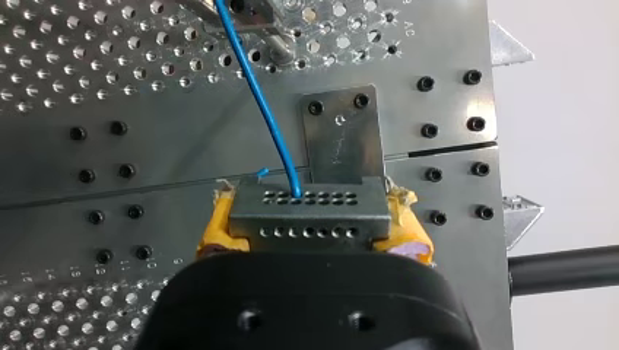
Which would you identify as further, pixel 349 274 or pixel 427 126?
pixel 427 126

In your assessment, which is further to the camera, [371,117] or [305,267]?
[371,117]

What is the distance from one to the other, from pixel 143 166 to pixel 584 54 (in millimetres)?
327

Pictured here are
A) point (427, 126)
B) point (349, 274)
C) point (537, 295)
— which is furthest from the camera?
point (537, 295)

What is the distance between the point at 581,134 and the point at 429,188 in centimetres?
11.6

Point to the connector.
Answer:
(307, 204)

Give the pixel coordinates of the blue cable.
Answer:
(260, 94)

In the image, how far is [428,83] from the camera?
12.00 inches

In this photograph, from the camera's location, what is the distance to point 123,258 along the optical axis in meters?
0.332

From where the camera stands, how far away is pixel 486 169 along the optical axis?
0.308 meters

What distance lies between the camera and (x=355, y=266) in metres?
0.088

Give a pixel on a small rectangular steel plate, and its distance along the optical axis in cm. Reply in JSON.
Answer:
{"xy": [339, 137], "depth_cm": 31.4}

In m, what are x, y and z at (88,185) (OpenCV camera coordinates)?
(-0.167, -0.001, 0.331)

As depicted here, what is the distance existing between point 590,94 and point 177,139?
0.300 m

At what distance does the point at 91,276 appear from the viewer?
33.6 cm

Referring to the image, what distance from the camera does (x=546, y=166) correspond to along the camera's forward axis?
325 millimetres

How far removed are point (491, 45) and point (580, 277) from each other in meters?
0.188

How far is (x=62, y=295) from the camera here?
34.1 cm

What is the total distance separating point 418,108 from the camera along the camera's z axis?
308mm

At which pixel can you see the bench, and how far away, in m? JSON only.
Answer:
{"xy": [110, 110], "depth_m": 0.329}

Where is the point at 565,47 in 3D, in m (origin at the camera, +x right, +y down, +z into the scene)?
(0.178, -0.098, 0.309)
